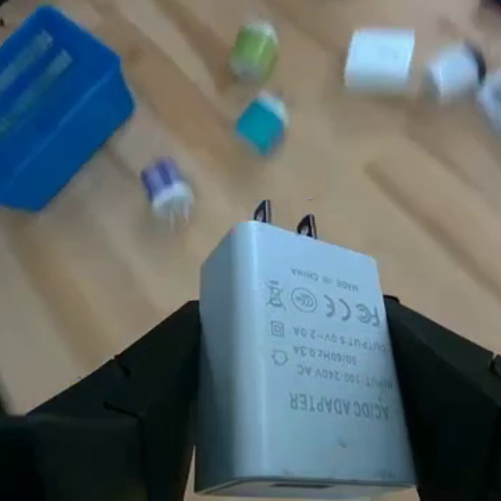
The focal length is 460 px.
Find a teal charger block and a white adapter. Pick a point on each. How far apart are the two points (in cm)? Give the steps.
Teal charger block: at (263, 123), depth ≈ 32.9 cm
White adapter: at (380, 48), depth ≈ 32.3 cm
Difference across the image ≈ 9.8 cm
Depth difference = 32.9 - 32.3 = 0.6 cm
Straight-line distance = √(difference across the image² + depth difference²) = √(9.8² + 0.6²) = 9.8 cm
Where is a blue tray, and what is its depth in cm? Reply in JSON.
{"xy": [43, 103], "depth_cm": 42.1}
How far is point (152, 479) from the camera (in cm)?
6.5
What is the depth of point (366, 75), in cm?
32.4
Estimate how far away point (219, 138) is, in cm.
36.7
